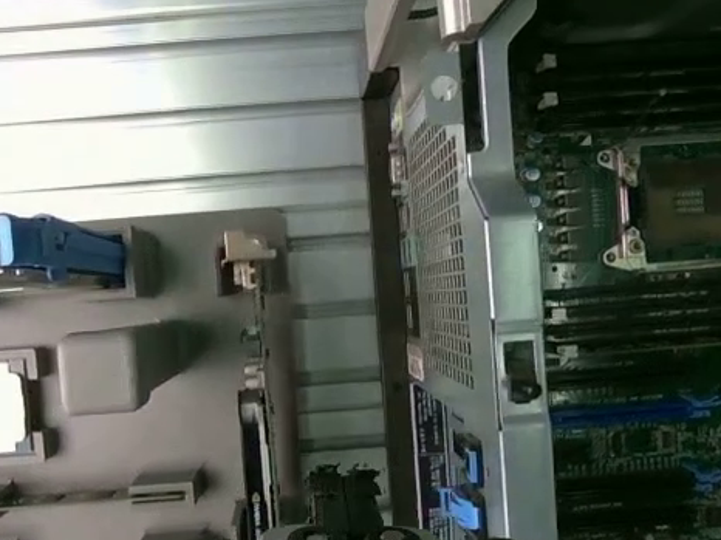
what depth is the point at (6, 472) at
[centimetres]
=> 32.5
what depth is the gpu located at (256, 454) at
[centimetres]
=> 27.3
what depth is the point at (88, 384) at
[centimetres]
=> 20.3
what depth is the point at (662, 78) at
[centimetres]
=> 36.3
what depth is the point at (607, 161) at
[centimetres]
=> 35.9
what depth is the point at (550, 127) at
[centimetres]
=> 35.6
